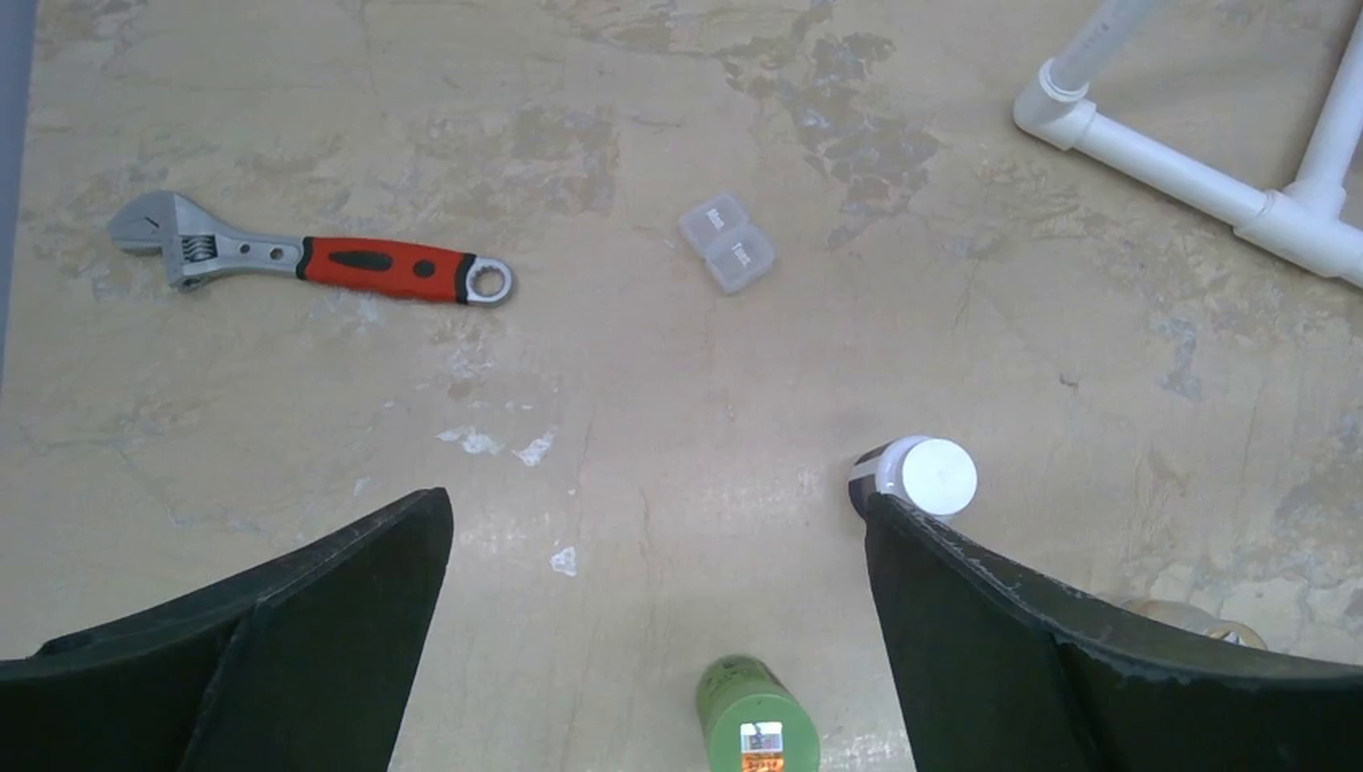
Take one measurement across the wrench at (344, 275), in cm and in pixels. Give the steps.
Actual size ≈ 25.0 cm
Endpoints: (108, 227), (494, 306)
Size in the image = √((494 − 108)² + (306 − 227)²) = 394 px
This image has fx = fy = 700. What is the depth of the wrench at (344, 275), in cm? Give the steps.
Depth = focal length × actual size ÷ size in the image = 700 × 25.0 ÷ 394 = 44.4 cm
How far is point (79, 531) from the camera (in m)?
0.410
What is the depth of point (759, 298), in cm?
45.9
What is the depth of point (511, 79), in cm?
48.7
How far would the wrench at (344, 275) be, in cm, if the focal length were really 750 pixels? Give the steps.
Depth = focal length × actual size ÷ size in the image = 750 × 25.0 ÷ 394 = 47.6 cm
